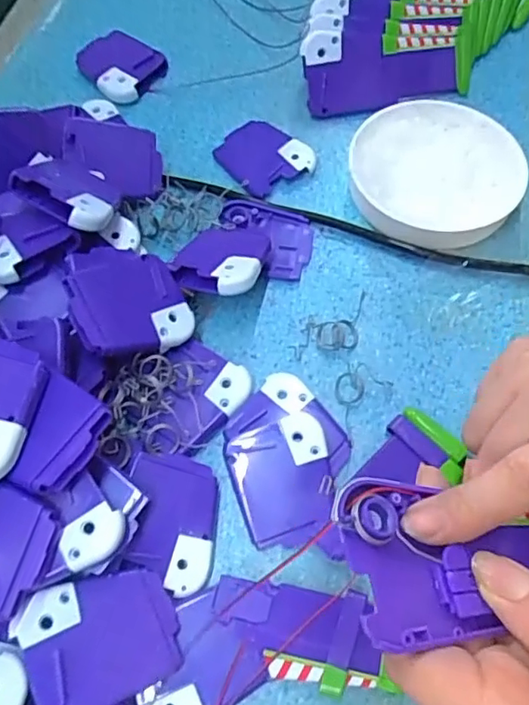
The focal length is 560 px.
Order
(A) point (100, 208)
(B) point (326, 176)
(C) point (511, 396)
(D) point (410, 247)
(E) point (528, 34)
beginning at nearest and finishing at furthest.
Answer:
1. (C) point (511, 396)
2. (A) point (100, 208)
3. (D) point (410, 247)
4. (B) point (326, 176)
5. (E) point (528, 34)

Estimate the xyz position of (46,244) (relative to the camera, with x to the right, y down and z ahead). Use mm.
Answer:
(-115, -57, 299)

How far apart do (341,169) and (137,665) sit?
311 millimetres

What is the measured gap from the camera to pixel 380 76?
1.288 ft

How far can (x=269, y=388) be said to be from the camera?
0.314m

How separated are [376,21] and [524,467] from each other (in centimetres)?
33.5

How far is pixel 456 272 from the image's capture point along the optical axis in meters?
0.339

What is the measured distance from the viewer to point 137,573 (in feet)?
0.841

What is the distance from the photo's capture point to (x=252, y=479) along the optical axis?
0.288 metres

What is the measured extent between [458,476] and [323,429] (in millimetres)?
71

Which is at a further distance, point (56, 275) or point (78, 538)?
point (56, 275)

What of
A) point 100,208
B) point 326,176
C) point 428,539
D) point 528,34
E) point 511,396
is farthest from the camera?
point 528,34

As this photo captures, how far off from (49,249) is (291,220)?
0.150 m

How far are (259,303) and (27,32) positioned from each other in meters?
0.312

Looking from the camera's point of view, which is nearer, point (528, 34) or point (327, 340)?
point (327, 340)

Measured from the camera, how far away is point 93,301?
284 millimetres

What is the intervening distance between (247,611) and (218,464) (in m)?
0.075

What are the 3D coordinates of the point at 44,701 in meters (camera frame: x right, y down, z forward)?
(-0.085, 0.135, 0.218)

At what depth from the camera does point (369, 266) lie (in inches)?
13.70

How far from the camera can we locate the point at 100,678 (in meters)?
0.230

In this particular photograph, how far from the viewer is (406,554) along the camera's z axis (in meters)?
0.189

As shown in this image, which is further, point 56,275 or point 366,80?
point 366,80

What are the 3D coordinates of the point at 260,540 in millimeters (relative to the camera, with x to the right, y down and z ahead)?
(-2, 93, 281)
